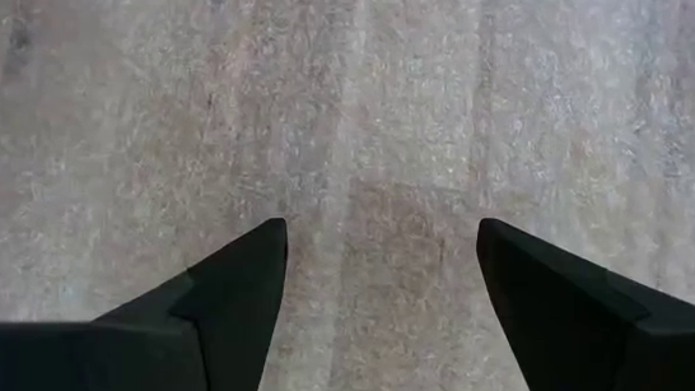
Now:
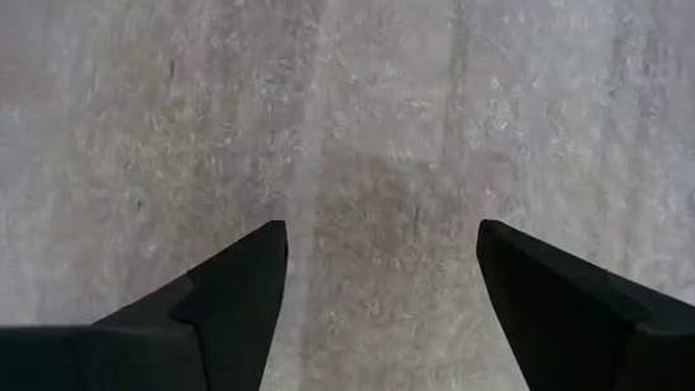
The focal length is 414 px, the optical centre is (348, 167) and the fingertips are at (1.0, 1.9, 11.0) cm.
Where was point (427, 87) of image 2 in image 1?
[450, 128]
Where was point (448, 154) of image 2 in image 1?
[472, 195]
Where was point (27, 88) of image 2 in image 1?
[72, 138]
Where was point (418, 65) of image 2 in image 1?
[440, 107]
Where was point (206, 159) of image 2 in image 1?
[237, 201]
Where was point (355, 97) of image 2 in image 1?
[379, 139]
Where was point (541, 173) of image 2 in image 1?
[566, 213]
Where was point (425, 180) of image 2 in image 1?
[449, 221]
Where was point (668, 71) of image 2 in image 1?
out of view
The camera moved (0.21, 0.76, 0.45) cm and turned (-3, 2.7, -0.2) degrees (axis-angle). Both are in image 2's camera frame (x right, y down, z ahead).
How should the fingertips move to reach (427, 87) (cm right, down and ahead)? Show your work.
In image 1: (450, 128)
Lens distortion: small
With the camera's turn undone = (450, 128) rotated by (3, -2.7, 0.2) degrees = (430, 107)
Disparity in y = 107 - 87 = 20 px
Pixels from centre = 107 - 167 = -60 px
Depth = (focal length * move down - pixels from centre * move ahead) / disparity = (414 * 0.76 - (-60) * 0.45) / 20 = (314.64 - (-27)) / 20 = 341.64 / 20 = 17.1 cm
Right of the camera = (x - centre x) * depth / focal length = (427 - 348) * 17.1 / 414 = 3.3 cm
Down from the camera = (y - centre y) * depth / focal length = (87 - 167) * 17.1 / 414 = -3.3 cm
Offset = (right, down, depth) - fingertips = (3.3, -3.3, 17.1) - (1.0, 1.9, 11.0) = (2.3, -5.2, 6.1) cm
Is that point where the fingertips would close? no
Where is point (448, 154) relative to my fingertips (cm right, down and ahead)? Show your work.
In image 1: (472, 195)
Lens distortion: small
With the camera's turn undone = (472, 195) rotated by (3, -2.7, 0.2) degrees = (451, 173)
Disparity in y = 173 - 154 = 19 px
Pixels from centre = 173 - 167 = 6 px
Depth = (focal length * move down - pixels from centre * move ahead) / disparity = (414 * 0.76 - 6 * 0.45) / 19 = (314.64 - 2.7) / 19 = 311.94 / 19 = 16.4 cm
Right of the camera = (x - centre x) * depth / focal length = (448 - 348) * 16.4 / 414 = 4.0 cm
Down from the camera = (y - centre y) * depth / focal length = (154 - 167) * 16.4 / 414 = -0.5 cm
Offset = (right, down, depth) - fingertips = (4.0, -0.5, 16.4) - (1.0, 1.9, 11.0) = (3.0, -2.4, 5.4) cm
Is that point where the fingertips would close? no
